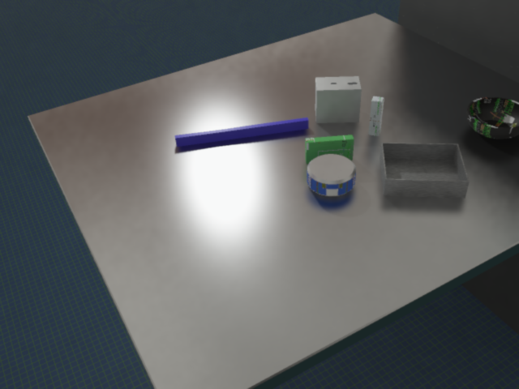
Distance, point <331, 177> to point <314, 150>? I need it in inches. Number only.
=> 3.6
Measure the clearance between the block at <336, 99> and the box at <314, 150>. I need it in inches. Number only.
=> 4.6
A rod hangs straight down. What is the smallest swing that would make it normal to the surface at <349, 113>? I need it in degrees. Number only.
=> 90
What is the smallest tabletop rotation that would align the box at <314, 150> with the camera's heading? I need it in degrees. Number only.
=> 89
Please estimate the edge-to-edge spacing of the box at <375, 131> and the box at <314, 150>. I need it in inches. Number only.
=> 3.1
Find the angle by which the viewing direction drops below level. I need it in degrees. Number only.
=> 40
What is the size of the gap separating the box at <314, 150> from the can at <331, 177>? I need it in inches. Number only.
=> 0.7
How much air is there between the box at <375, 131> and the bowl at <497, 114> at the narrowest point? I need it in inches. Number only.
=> 6.4
